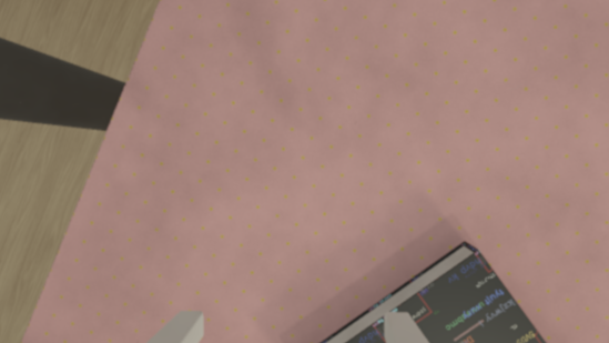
Estimate how far from the lens pixel (349, 46) is.
(a) 44.8 centimeters
(b) 28.7 centimeters
(c) 11.8 centimeters
(d) 18.4 centimeters

d

How far is pixel (475, 127) from pixel (190, 11)?
(a) 27.4 centimeters
(b) 18.4 centimeters

b

Find out if pixel (475, 127) is farther than 10 centimeters from the camera
(a) No
(b) Yes

b

What's the distance to pixel (190, 11) from the camera position?
(a) 19.1 centimeters
(b) 79.5 centimeters
(c) 39.0 centimeters
(d) 162.3 centimeters

a

Tell me the distance from the camera to pixel (335, 278).
(a) 19.1 centimeters
(b) 10.9 centimeters
(c) 6.2 centimeters
(d) 33.7 centimeters

a

Is pixel (173, 169) farther from the camera than pixel (481, 312), or is it the other way around?
(a) pixel (481, 312)
(b) pixel (173, 169)

b

What is the distance between the camera and pixel (313, 338)?
(a) 40.4 centimeters
(b) 19.4 centimeters

b

